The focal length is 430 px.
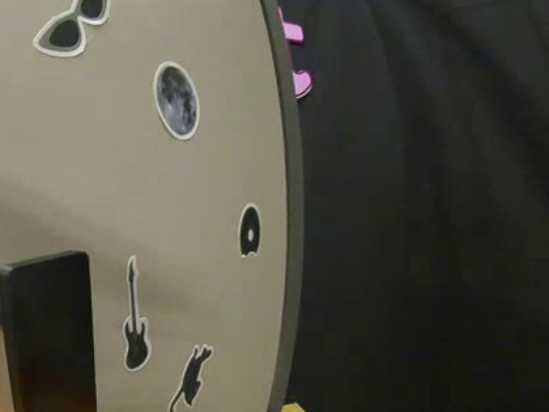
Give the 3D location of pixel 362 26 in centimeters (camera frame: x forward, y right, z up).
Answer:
(103.2, 28.9, 51.7)

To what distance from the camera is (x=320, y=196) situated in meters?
0.991

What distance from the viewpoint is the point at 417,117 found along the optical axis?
3.289ft

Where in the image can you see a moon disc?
(175,101)

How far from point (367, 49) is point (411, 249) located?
0.554m

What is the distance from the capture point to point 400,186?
3.417 feet

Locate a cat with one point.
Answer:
[190,378]

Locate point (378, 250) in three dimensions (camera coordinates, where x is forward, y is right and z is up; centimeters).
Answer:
(106.0, 27.0, -11.5)

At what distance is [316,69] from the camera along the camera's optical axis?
0.997 meters

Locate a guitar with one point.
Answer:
[136,319]

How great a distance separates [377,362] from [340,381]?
11.2 cm

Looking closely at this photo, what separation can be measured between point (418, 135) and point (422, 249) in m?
0.296

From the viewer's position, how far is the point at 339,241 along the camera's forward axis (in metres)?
1.013

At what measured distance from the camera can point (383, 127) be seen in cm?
104.6

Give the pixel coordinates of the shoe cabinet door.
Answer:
(0, 147)

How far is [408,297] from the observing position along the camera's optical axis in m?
1.024

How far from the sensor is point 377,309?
3.505 feet

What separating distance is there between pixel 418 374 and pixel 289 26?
0.991 metres
